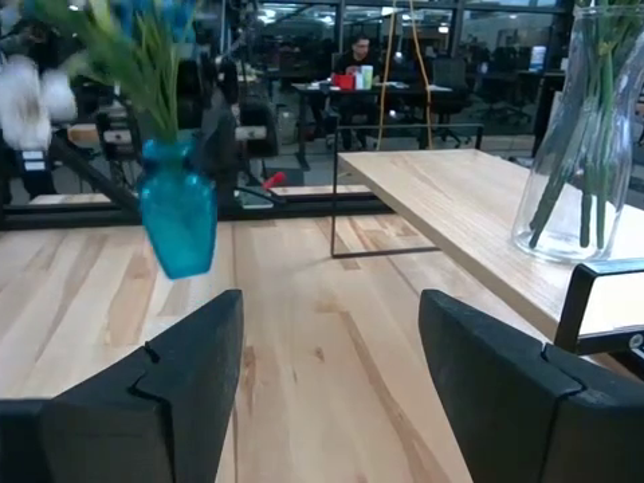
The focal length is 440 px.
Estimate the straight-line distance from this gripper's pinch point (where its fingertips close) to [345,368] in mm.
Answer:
304

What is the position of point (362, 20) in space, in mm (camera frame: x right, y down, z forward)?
(323, -1753, 3438)

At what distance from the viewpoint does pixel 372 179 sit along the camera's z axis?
1.472 feet

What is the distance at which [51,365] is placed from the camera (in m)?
0.381

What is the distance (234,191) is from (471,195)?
44.0cm

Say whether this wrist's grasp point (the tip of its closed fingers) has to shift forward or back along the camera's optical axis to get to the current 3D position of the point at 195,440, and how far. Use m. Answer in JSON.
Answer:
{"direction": "back", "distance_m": 0.039}

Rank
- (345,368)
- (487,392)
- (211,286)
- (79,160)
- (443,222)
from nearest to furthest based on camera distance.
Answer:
(487,392)
(443,222)
(345,368)
(211,286)
(79,160)

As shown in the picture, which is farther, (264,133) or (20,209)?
(20,209)

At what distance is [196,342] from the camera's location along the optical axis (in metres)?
0.075

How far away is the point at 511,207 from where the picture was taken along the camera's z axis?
374 mm

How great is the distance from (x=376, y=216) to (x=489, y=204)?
1.313ft

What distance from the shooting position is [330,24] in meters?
3.431

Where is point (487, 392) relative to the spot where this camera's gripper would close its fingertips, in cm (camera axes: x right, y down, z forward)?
(2.3, 0.8, -3.4)

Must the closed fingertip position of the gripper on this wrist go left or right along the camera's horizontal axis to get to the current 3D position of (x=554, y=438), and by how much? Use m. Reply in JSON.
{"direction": "right", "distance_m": 0.026}

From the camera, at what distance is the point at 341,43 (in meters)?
3.483

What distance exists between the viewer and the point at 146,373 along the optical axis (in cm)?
6.5

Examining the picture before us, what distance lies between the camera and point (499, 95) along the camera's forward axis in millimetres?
3934

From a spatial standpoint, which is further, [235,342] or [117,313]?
[117,313]

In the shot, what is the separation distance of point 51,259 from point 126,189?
0.532 ft

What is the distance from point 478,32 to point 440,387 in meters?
4.320

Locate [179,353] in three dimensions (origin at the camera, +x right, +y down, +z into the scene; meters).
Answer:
(-0.024, 0.019, 0.071)

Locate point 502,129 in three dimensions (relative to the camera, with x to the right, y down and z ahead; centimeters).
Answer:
(159.5, -99.4, 390.4)

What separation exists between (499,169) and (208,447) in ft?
1.583

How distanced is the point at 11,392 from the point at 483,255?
389 millimetres

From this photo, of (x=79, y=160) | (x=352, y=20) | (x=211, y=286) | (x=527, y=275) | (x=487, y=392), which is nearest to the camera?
(x=487, y=392)

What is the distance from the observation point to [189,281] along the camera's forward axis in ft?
1.761

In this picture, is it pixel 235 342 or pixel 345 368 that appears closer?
pixel 235 342
